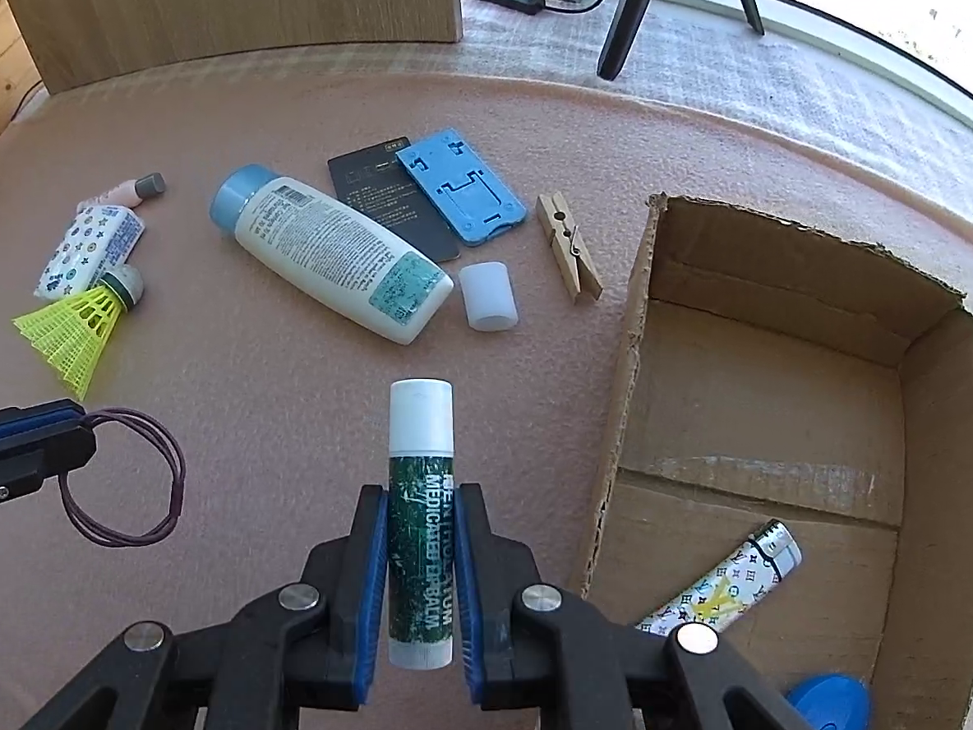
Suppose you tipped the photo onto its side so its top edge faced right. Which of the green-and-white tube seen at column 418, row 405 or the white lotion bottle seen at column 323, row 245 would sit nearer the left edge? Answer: The green-and-white tube.
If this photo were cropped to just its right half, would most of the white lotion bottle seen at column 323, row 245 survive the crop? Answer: No.
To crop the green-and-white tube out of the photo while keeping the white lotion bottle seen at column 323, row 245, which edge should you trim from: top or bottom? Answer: Bottom.
